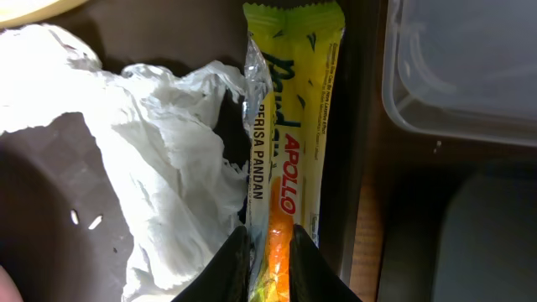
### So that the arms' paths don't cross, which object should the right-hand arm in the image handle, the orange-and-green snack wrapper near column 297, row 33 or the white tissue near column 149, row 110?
the orange-and-green snack wrapper

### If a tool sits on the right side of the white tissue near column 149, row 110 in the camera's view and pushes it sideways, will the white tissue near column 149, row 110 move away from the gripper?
yes

